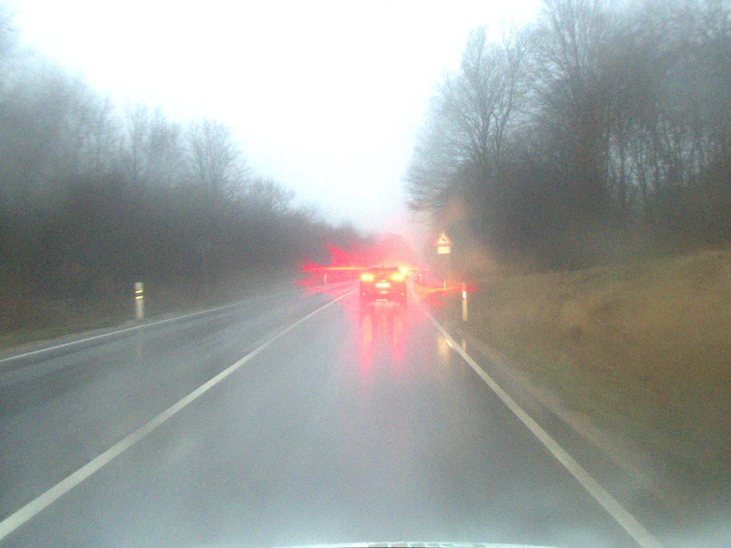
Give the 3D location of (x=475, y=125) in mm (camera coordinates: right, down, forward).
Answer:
(5176, -6685, 34619)

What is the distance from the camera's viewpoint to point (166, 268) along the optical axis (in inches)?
856

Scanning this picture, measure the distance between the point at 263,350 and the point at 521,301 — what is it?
1010 cm

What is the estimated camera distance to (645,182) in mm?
29161

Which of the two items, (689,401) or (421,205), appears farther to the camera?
(421,205)

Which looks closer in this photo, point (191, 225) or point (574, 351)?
point (574, 351)

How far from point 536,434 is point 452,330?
28444 millimetres

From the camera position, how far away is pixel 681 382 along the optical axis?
358 inches

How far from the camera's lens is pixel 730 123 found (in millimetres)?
23469

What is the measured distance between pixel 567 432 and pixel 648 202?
2168cm

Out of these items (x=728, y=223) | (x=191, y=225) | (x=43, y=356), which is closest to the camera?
(x=43, y=356)

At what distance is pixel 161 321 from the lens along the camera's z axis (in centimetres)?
2158

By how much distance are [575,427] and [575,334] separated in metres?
7.24

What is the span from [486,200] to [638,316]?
858 inches

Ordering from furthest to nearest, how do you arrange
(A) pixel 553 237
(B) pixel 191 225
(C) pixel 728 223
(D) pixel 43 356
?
(B) pixel 191 225 → (A) pixel 553 237 → (C) pixel 728 223 → (D) pixel 43 356

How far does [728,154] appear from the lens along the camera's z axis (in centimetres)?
2157

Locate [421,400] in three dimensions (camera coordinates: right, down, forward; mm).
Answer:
(2701, 5755, 35161)

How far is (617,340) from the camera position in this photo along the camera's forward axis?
37.3 ft

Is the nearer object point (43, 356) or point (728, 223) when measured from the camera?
point (43, 356)

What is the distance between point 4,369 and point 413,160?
2578cm

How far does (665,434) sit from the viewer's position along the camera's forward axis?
6.73m

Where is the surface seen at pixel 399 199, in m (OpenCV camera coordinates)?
(1.61, -3.39, 35.38)

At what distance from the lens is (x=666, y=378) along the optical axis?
372 inches
